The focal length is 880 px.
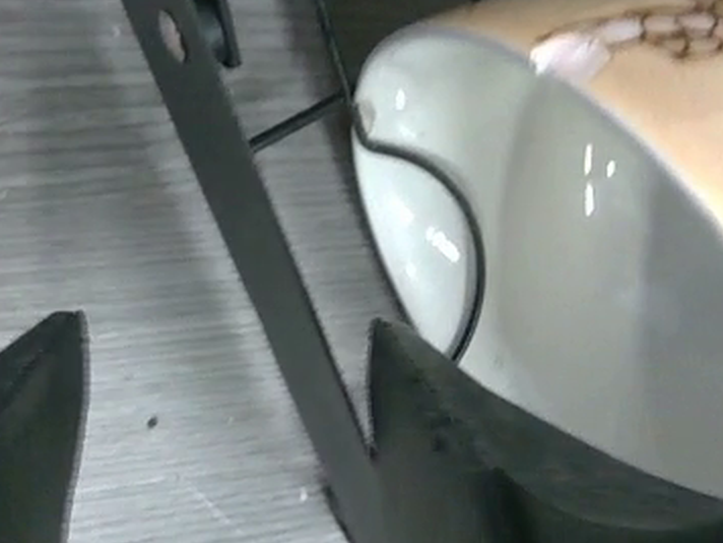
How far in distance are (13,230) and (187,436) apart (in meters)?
0.067

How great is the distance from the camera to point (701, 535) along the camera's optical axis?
0.046m

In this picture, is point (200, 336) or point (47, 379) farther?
point (200, 336)

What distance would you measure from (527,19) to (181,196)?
0.308ft

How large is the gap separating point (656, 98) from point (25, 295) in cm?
13.5

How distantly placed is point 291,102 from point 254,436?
0.084 metres

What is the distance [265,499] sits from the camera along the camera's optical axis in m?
0.230

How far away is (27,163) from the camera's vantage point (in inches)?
7.02

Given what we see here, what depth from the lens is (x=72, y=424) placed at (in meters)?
0.117

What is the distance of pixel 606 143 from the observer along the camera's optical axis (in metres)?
0.117

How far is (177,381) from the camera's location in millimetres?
209

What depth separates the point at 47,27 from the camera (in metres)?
0.172

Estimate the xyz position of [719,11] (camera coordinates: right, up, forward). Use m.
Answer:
(0.050, 0.037, 0.129)

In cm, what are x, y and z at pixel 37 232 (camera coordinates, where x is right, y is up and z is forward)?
(-7.1, 0.8, 18.4)

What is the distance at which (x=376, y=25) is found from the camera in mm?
201

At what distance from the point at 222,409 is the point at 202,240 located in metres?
0.044

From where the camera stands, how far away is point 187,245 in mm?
199

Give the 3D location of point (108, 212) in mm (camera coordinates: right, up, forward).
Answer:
(-56, 13, 189)

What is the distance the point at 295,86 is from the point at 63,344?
0.098 metres
